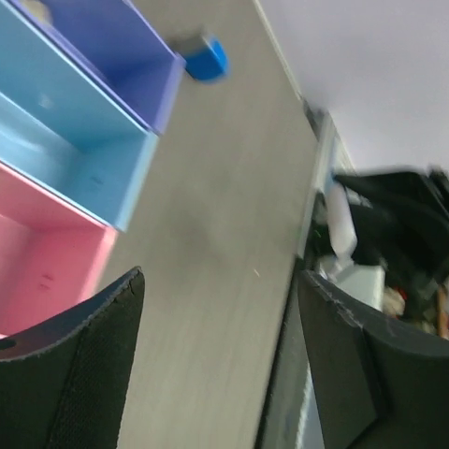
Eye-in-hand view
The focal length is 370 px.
Input: Estimate depth: the pink bin at [32, 257]. Measure in cm.
Output: approximately 24.2 cm
Input: To center the gripper on the pink bin at [32, 257], go left or right?
Output: left
